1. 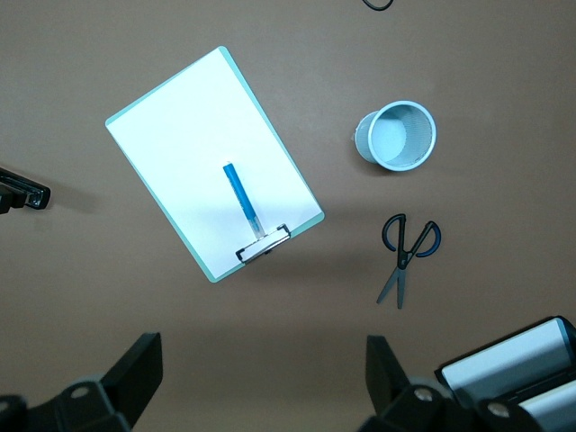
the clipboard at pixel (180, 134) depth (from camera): 54 centimeters
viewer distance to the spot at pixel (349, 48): 52 centimeters
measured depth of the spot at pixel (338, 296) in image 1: 59 centimeters
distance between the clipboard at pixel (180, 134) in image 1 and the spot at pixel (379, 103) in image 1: 31 centimeters
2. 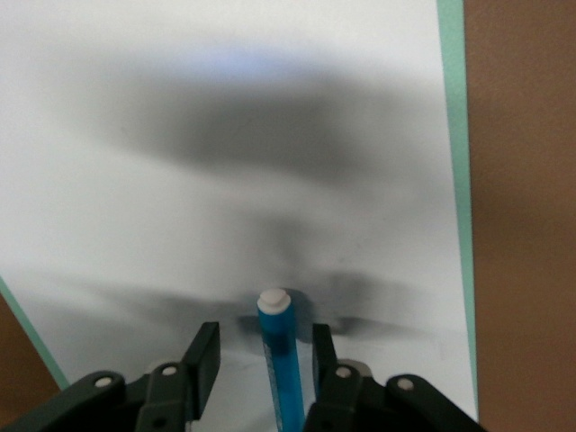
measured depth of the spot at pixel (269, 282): 16 centimeters
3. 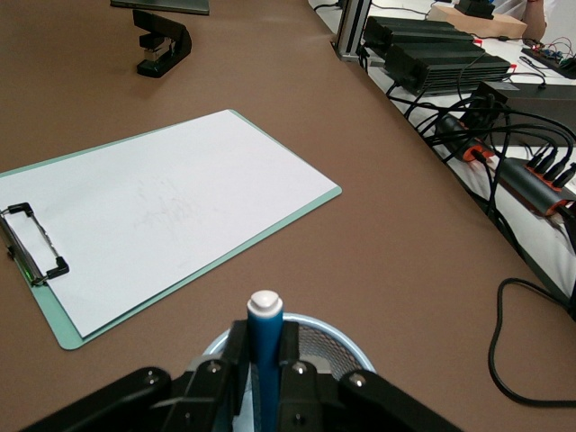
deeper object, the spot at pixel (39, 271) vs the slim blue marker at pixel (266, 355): the spot at pixel (39, 271)
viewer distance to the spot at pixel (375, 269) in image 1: 59 centimeters
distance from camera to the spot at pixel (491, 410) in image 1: 10 centimeters
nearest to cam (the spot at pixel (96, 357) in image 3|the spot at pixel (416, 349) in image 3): the spot at pixel (96, 357) in image 3
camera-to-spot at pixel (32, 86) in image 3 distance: 47 centimeters
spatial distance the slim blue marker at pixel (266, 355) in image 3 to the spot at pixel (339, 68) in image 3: 68 centimeters
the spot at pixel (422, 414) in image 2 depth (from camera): 9 centimeters
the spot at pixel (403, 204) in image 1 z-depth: 57 centimeters
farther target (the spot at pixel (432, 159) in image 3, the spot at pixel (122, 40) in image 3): the spot at pixel (122, 40) in image 3
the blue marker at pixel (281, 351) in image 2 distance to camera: 16 centimeters
